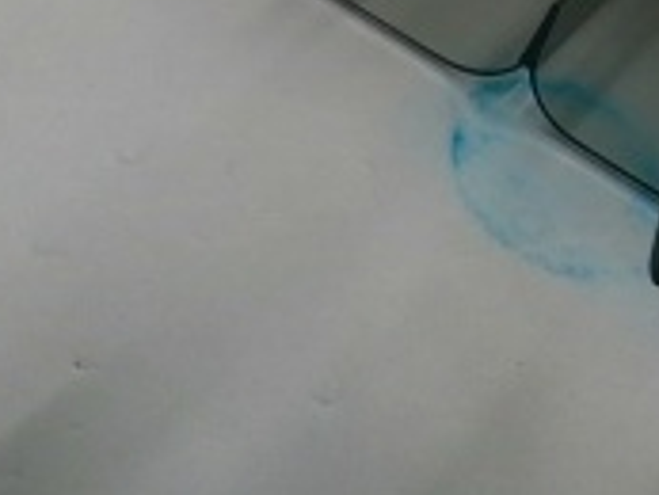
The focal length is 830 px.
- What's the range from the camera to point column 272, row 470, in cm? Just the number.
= 12.1
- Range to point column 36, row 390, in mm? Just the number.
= 119
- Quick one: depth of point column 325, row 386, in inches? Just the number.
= 5.1
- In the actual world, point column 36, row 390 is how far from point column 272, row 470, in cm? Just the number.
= 3.6
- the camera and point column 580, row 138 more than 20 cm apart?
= nope
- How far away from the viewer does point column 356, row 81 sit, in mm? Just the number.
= 168
